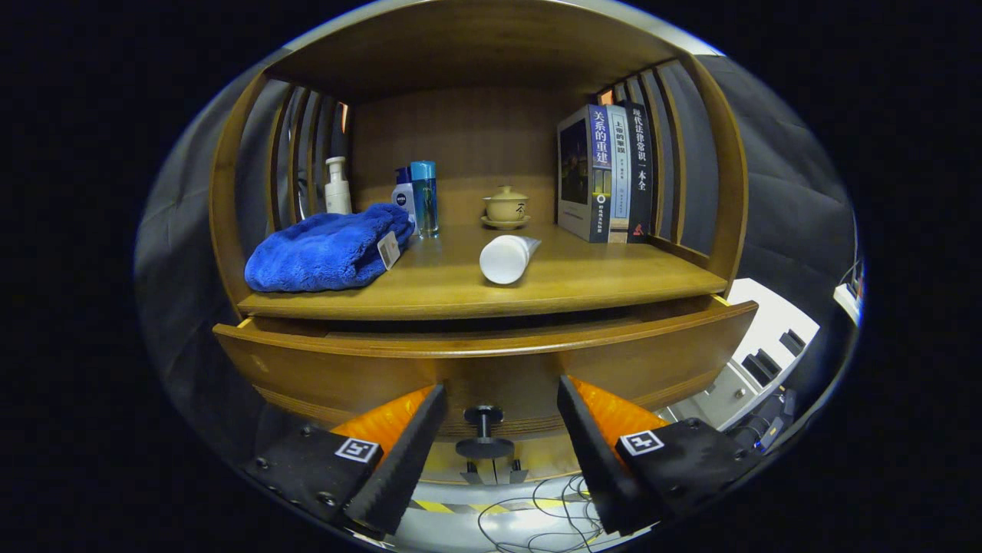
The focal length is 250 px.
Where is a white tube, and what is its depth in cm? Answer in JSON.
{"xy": [506, 254], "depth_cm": 19.4}
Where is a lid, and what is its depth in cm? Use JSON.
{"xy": [506, 194], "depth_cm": 40.9}
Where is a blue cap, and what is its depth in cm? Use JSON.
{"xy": [420, 167], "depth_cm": 34.7}
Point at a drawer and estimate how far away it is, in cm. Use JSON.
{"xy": [328, 367], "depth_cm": 12.6}
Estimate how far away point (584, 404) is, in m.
0.104
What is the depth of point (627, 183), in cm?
30.3
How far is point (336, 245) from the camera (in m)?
0.184
